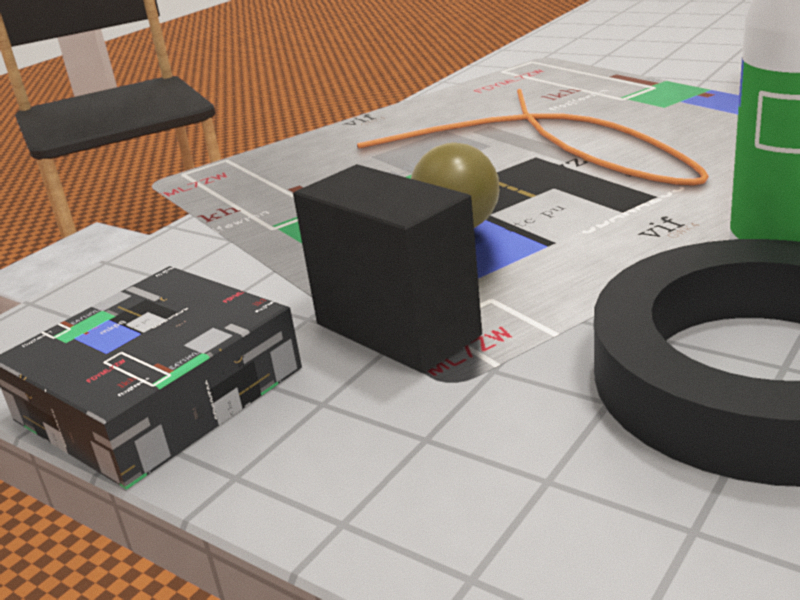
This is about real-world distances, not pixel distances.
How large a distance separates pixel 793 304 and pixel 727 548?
0.406 ft

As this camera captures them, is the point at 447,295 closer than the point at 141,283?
Yes

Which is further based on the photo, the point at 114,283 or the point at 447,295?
the point at 114,283

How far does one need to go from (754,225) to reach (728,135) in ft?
0.561

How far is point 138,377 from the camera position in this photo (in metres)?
0.300

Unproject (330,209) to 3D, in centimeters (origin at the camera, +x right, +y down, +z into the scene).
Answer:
(-2.6, -3.3, 33.0)

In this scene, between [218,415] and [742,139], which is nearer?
[218,415]

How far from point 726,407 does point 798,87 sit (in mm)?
133

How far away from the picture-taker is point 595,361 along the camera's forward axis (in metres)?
0.311

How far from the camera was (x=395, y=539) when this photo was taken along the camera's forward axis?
261 mm

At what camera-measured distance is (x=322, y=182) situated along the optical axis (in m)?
0.349

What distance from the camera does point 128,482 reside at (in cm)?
29.3

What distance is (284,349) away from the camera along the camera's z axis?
335mm

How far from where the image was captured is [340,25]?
4.985 metres

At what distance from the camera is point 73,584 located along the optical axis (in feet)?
4.812

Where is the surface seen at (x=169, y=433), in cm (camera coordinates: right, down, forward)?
(-7.7, 4.5, 30.2)

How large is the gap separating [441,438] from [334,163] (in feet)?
0.916

